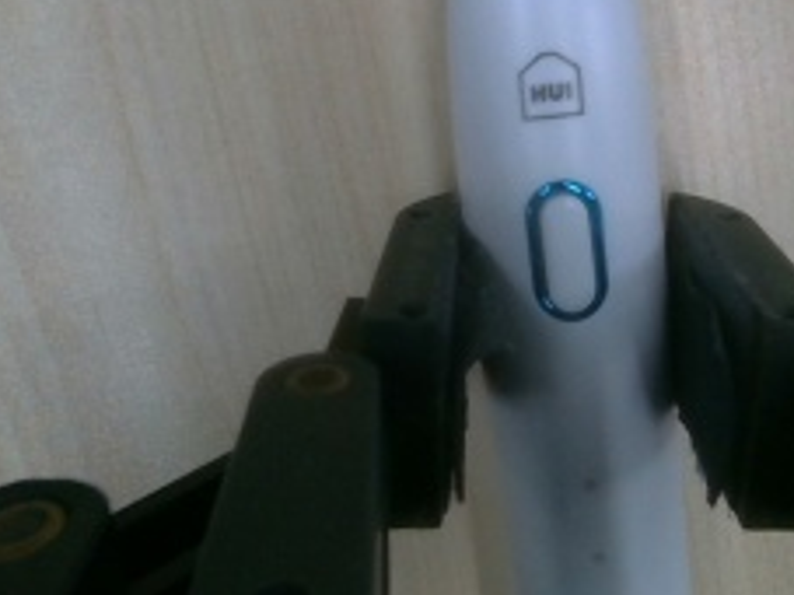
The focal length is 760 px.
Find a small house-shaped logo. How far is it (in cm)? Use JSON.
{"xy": [550, 78], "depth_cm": 8.3}
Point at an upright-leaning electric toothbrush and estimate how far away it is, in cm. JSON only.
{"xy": [554, 127], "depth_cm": 8.4}
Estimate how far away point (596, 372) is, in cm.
8.8
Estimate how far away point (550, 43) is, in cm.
8.3
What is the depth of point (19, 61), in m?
0.115
